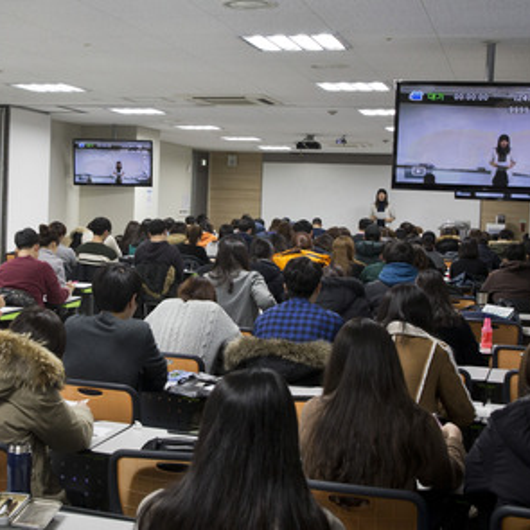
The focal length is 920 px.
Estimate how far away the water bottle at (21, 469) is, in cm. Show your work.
Edges: (19, 443), (19, 493)
Physical size ≈ 15.3 cm
Size in pixels = 493 - 443 = 50 px
Distance = focal length * physical size / size in pixels = 920 * 15.3 / 50 = 281.5 cm
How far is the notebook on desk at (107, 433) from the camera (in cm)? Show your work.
Edges: (90, 447), (131, 424)
Physical size ≈ 18.1 cm
Size in pixels = sqrt((131 - 90)^2 + (447 - 424)^2) = 47 px
Distance = focal length * physical size / size in pixels = 920 * 18.1 / 47 = 354.3 cm
